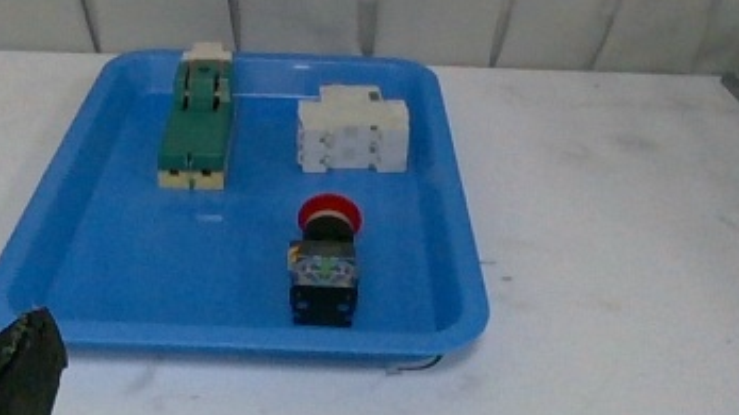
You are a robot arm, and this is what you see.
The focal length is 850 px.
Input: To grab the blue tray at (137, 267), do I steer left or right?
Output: left
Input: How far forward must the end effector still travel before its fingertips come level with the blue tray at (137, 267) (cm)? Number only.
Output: 32.5
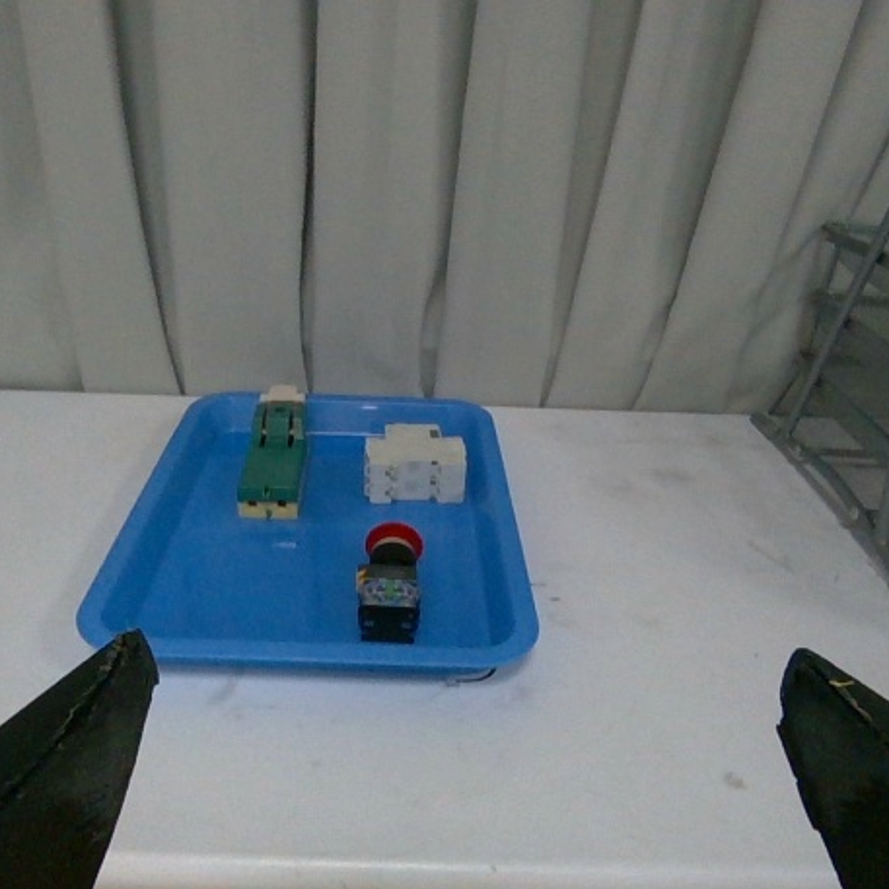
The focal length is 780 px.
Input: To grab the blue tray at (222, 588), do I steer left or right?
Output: left
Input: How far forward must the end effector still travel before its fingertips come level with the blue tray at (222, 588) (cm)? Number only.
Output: 32.9
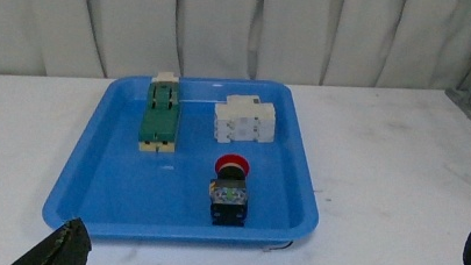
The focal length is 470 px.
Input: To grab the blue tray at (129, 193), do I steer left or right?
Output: left
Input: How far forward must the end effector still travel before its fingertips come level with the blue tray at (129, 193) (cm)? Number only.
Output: 32.9
